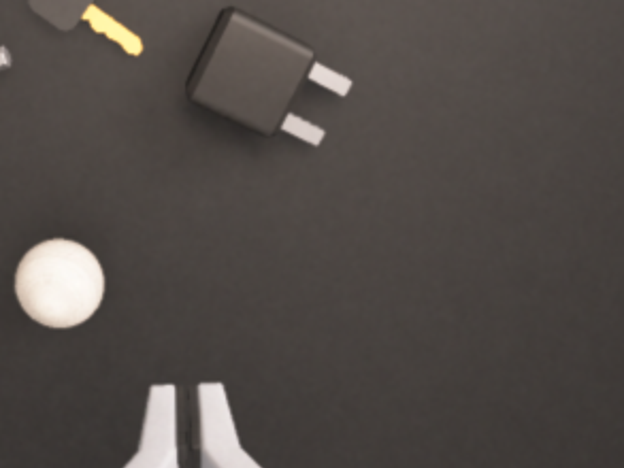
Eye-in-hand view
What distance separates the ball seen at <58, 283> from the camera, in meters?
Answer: That's 0.204 m.
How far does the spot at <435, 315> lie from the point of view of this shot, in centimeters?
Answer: Roughly 28.9 cm from the viewpoint.
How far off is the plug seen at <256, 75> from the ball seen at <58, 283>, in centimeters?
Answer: Roughly 10.9 cm in a straight line.
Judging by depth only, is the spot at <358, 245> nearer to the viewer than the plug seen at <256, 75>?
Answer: nope
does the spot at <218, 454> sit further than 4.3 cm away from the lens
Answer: yep
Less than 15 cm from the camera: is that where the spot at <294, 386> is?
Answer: nope
